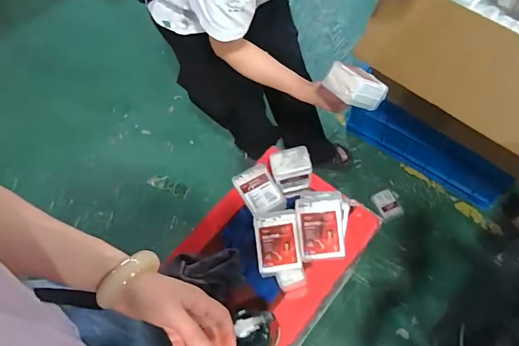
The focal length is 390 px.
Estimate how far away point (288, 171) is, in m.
0.765
